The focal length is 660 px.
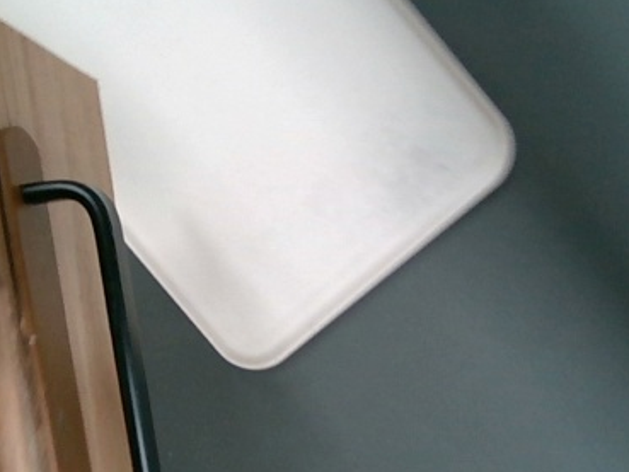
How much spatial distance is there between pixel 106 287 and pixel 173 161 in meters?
0.32

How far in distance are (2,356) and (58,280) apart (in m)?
0.04

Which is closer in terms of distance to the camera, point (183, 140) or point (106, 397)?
point (106, 397)

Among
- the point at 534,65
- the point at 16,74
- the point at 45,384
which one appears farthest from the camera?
the point at 534,65

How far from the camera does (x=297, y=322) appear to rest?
50.2cm

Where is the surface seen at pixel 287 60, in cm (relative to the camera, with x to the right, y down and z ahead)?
(-2.0, -12.9, 49.7)

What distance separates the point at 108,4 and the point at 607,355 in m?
0.46

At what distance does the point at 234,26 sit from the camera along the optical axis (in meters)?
0.50

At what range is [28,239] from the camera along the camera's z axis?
192 millimetres

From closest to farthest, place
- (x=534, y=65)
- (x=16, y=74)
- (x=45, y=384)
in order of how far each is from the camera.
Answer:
1. (x=45, y=384)
2. (x=16, y=74)
3. (x=534, y=65)

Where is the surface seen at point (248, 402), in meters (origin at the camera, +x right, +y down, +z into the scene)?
(-0.052, 0.132, 0.508)

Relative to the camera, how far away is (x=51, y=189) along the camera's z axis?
196mm

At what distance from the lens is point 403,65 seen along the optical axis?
1.612 feet

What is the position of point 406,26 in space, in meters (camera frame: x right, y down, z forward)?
(0.067, -0.151, 0.490)

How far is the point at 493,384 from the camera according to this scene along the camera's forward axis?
19.51 inches

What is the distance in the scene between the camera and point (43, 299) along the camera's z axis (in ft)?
0.63

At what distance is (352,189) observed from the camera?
1.631 feet

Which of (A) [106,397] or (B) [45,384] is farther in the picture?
(A) [106,397]

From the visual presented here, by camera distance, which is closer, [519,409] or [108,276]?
[108,276]

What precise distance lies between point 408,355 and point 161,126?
256mm

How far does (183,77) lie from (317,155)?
11.7 centimetres

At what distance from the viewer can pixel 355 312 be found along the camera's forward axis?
500mm

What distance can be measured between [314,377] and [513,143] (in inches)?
9.04
